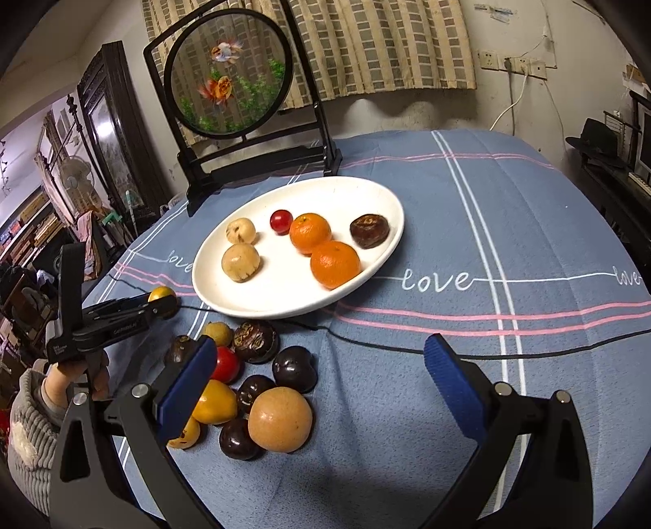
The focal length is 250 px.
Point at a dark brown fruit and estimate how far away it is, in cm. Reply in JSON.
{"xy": [369, 230], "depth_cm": 24.9}
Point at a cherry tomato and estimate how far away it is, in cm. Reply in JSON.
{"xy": [281, 219], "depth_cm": 31.4}
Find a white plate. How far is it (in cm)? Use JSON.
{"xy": [283, 289], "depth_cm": 25.0}
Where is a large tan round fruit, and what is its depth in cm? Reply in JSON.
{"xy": [281, 414], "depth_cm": 13.0}
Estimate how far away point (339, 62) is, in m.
0.744
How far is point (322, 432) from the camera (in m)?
0.139
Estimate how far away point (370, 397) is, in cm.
15.2
